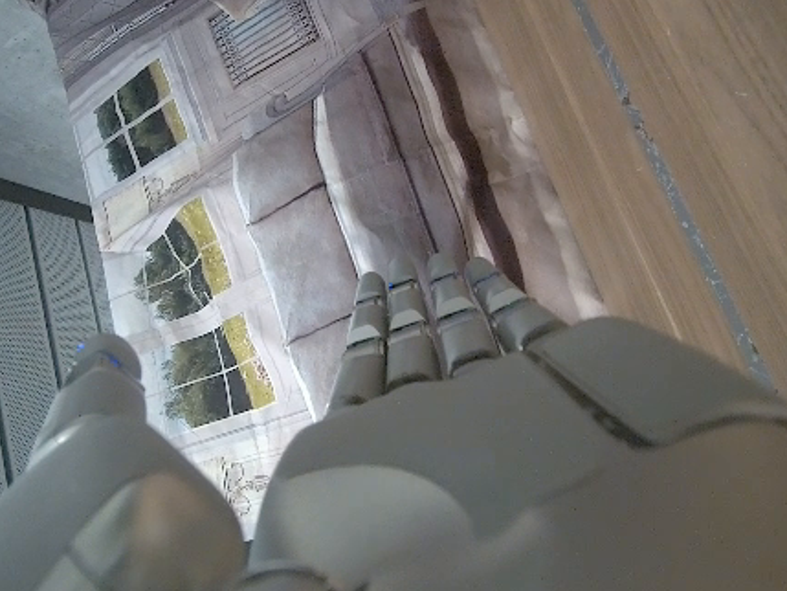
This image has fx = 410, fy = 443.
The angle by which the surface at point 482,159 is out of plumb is 17 deg.
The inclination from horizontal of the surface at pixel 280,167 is 89 deg.
